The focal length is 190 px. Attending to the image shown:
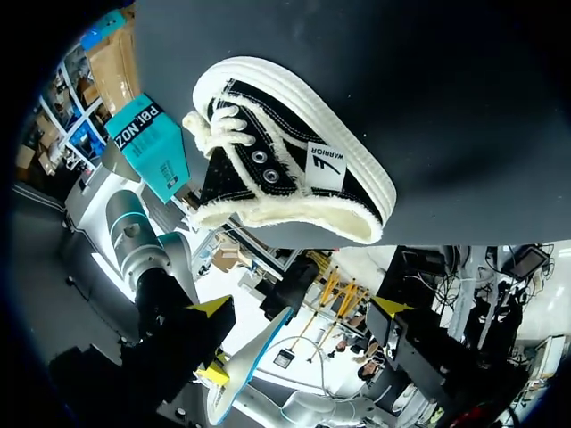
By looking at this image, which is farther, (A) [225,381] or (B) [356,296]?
(B) [356,296]

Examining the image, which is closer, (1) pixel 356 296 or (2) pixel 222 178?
(2) pixel 222 178

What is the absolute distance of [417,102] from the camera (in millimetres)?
92

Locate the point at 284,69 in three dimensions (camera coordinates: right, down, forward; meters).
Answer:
(-0.012, -0.141, 0.124)

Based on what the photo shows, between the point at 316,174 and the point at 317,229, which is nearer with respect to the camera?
the point at 316,174

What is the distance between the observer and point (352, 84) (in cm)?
11.1

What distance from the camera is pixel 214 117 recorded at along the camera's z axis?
127 mm

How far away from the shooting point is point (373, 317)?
0.306ft

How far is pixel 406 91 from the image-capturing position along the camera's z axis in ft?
0.295

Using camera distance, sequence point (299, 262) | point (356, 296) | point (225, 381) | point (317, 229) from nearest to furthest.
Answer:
point (225, 381) → point (317, 229) → point (299, 262) → point (356, 296)

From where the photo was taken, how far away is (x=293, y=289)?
6.568 feet

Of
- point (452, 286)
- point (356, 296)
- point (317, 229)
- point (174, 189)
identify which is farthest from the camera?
point (356, 296)

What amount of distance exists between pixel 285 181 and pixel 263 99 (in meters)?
0.075

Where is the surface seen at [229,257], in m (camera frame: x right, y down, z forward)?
(-0.605, 0.272, 1.596)

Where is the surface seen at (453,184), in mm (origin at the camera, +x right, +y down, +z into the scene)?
(137, -38, 119)

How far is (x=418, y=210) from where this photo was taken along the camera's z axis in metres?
0.171

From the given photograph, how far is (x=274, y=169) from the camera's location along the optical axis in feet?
0.416

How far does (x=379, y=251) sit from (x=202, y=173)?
73.18 inches

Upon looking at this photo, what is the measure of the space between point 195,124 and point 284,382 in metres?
4.978

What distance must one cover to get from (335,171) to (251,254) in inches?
53.39

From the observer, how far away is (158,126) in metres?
0.309

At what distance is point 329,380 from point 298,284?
375.7 cm

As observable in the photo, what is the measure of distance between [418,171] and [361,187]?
2.28 inches
